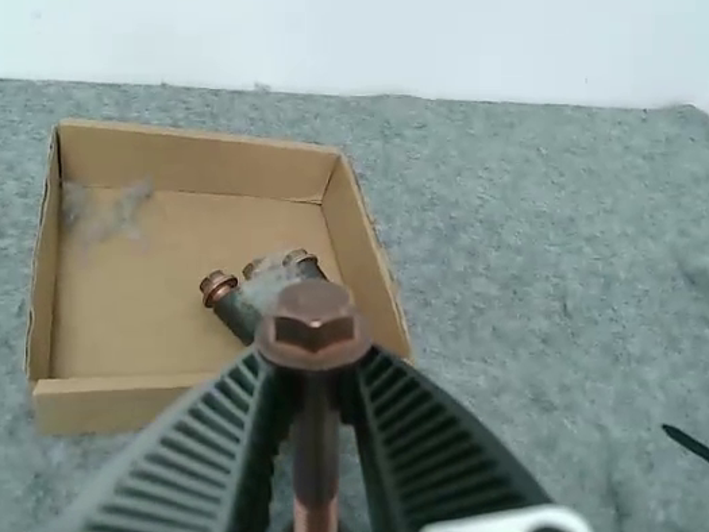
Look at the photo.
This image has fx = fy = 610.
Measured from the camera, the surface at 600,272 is 48.1 cm away.
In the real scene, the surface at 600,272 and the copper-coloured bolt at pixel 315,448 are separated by 40.9 cm, point to point.
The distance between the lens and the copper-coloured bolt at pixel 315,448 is 12.7 cm.
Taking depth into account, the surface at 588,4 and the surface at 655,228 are 23.3 cm apart.
